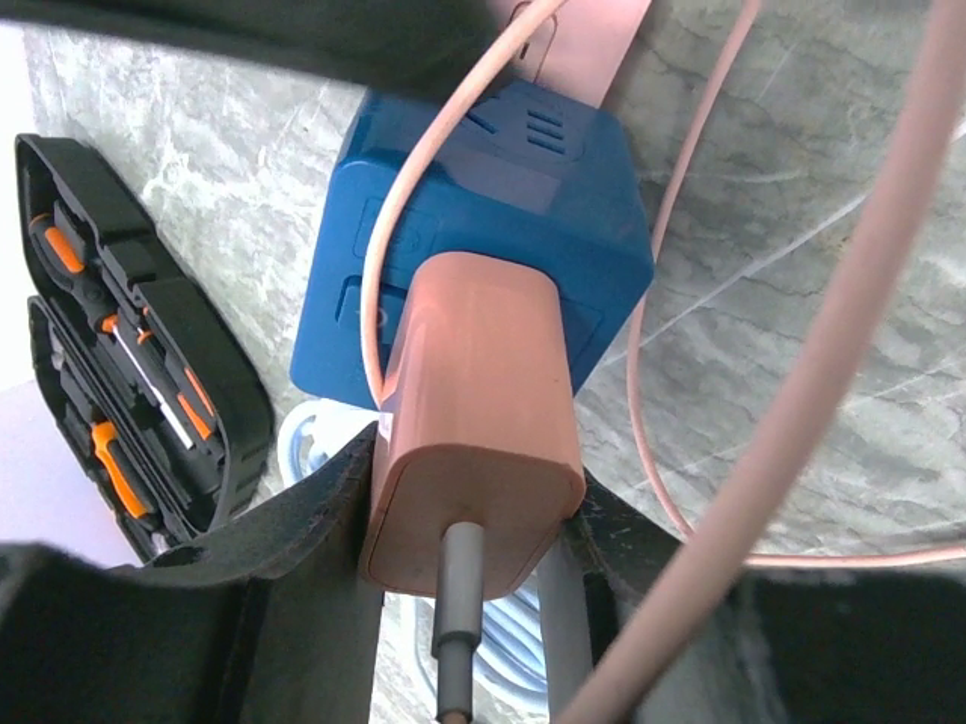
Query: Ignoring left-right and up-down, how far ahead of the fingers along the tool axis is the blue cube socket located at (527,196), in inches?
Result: Something like 0.6 in.
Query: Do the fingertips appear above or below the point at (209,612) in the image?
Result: In the image, the fingertips are above the point at (209,612).
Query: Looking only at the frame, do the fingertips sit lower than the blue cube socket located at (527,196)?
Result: Yes.
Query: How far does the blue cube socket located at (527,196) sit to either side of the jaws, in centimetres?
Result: Should be 1.1 cm right.
